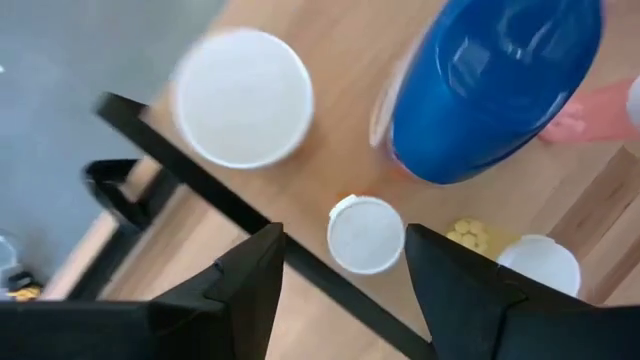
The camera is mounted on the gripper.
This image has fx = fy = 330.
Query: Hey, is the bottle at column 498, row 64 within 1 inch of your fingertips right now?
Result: no
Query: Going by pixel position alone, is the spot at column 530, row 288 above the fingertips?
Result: no
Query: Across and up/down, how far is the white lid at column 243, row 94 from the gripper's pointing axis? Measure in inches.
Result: left 1.4 inches; up 1.8 inches
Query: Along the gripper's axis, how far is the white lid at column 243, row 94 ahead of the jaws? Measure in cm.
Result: 1.1 centimeters
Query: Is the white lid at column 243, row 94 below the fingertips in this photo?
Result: no
